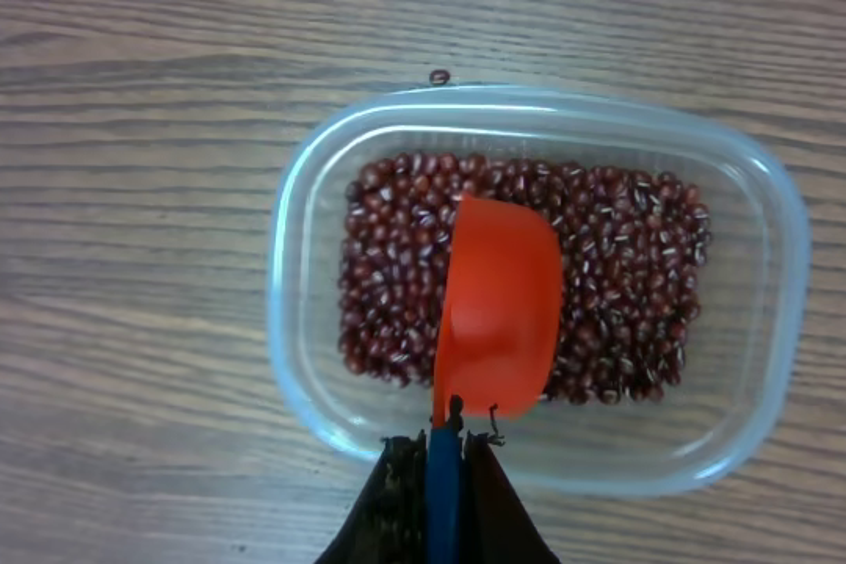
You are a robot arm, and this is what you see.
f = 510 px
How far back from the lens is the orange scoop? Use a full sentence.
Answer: The orange scoop appears at a camera distance of 122 millimeters.
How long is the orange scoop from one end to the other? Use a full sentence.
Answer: Judging from the image, the orange scoop is about 54 millimeters long.
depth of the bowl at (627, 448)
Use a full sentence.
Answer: From the look of it, the bowl at (627, 448) is 232 millimeters from the camera.
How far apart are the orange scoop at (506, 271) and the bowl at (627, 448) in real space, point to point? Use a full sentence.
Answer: Between the orange scoop at (506, 271) and the bowl at (627, 448), the distance is 151 millimeters.
